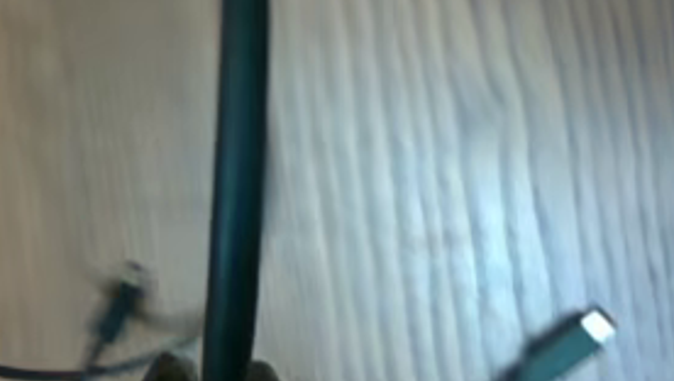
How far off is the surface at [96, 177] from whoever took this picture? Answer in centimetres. Depth: 29.9 centimetres.
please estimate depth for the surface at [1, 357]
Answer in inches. Its depth is about 13.1 inches.
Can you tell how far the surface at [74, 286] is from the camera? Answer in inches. About 12.4 inches from the camera.
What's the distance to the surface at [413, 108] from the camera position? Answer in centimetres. About 26.1 centimetres.
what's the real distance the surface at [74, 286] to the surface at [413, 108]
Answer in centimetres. Estimated: 15.5 centimetres.
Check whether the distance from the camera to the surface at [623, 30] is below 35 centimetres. yep
